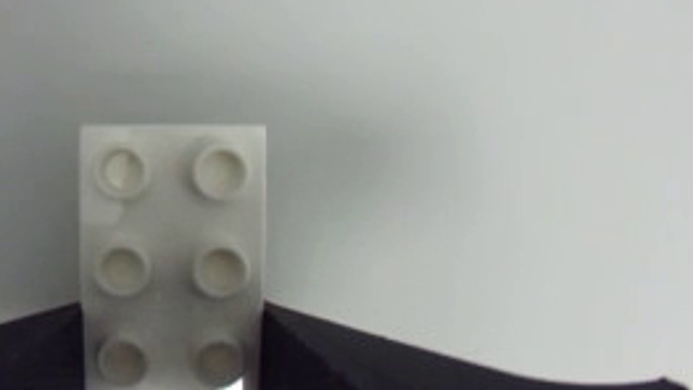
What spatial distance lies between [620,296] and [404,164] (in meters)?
0.08

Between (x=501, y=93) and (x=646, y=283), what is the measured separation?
77mm

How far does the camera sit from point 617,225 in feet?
0.56

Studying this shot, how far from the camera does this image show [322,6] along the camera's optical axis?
0.15 meters

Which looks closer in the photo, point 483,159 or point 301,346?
point 301,346

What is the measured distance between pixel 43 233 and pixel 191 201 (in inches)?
1.66

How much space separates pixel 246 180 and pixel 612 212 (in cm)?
12.2

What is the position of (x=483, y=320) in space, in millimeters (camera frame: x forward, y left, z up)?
(150, -36, -32)

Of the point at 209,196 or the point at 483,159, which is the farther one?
the point at 483,159

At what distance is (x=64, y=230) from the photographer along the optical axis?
0.391 feet

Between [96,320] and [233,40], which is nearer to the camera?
[96,320]

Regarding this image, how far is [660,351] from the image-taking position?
0.17 meters

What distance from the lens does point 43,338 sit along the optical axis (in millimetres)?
71

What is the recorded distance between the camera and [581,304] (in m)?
0.16

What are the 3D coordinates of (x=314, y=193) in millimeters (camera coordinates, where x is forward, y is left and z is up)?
(140, 7, 0)

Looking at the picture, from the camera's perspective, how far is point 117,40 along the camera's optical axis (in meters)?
0.13

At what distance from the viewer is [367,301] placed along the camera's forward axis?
14.0cm

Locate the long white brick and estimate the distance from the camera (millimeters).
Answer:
[169, 254], 101 millimeters
